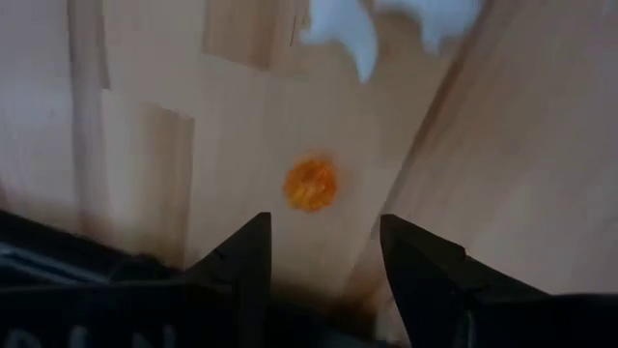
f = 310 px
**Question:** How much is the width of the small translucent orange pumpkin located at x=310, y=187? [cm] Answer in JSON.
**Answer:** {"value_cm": 2.3}

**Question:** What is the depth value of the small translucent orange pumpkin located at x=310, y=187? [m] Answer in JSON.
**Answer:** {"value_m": 0.138}

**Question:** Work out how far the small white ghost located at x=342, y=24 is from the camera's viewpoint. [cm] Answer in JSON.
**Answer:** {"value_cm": 11.0}

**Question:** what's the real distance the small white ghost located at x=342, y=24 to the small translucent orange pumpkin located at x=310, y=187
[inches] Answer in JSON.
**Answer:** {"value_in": 2.6}

